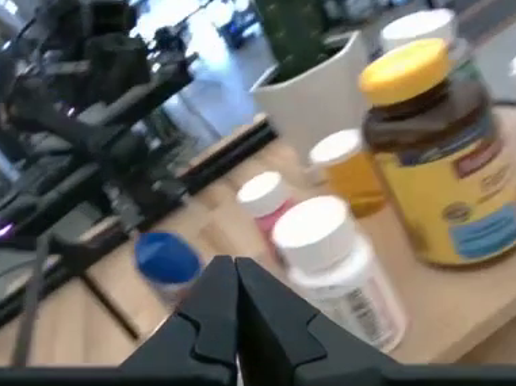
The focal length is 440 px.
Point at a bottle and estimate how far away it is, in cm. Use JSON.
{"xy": [432, 129], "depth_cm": 24.0}
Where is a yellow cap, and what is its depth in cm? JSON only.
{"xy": [411, 68], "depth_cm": 23.9}
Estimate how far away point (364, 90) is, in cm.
25.7
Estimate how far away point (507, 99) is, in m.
0.463
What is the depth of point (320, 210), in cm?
25.3
